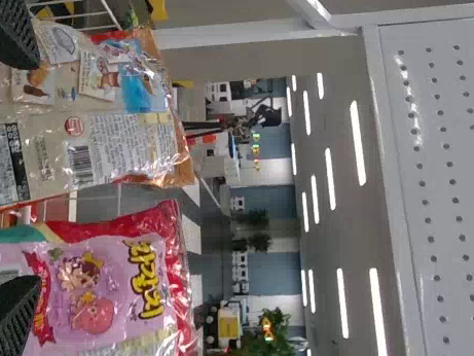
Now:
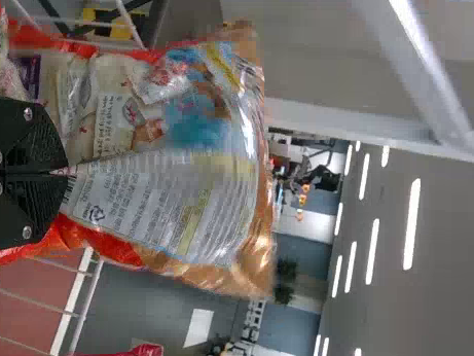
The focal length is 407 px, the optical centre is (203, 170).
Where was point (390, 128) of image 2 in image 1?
[282, 25]
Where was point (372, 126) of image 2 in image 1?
[271, 27]
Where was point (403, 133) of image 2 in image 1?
[286, 27]
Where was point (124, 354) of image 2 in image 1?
[153, 208]
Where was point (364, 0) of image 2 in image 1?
out of view
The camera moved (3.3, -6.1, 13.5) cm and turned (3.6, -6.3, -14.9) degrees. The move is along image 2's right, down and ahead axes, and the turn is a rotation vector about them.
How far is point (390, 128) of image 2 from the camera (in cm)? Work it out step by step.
In image 1: (282, 25)
Lens distortion: small
With the camera's turn undone = (282, 25) rotated by (-3.6, 6.3, 14.9) degrees = (360, 80)
Disparity in y = 80 - 128 = -48 px
Pixels from centre = 80 - 170 = -90 px
Depth = (focal length * move down - pixels from centre * move ahead) / disparity = (407 * (-6.1) - (-90) * 13.5) / (-48) = (-2482.7 - (-1215)) / (-48) = -1267.7 / (-48) = 26.4 cm
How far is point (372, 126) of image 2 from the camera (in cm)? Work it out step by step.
In image 1: (271, 27)
Lens distortion: small
With the camera's turn undone = (271, 27) rotated by (-3.6, 6.3, 14.9) degrees = (348, 79)
Disparity in y = 79 - 126 = -47 px
Pixels from centre = 79 - 170 = -91 px
Depth = (focal length * move down - pixels from centre * move ahead) / disparity = (407 * (-6.1) - (-91) * 13.5) / (-47) = (-2482.7 - (-1228.5)) / (-47) = -1254.2 / (-47) = 26.7 cm
